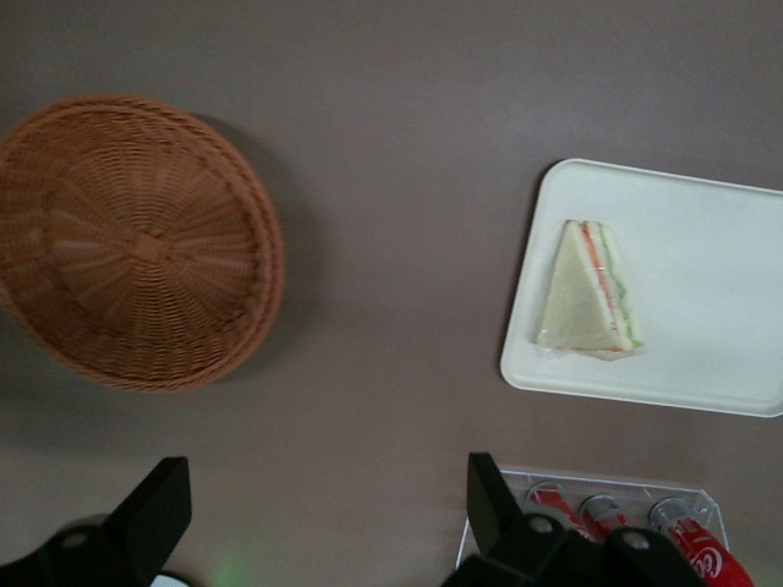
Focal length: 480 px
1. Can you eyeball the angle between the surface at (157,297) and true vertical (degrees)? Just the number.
85
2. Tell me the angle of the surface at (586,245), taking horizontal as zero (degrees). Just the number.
3
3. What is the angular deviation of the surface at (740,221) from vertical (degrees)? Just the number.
90
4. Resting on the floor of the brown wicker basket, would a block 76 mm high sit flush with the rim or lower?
no
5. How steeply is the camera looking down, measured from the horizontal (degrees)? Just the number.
75
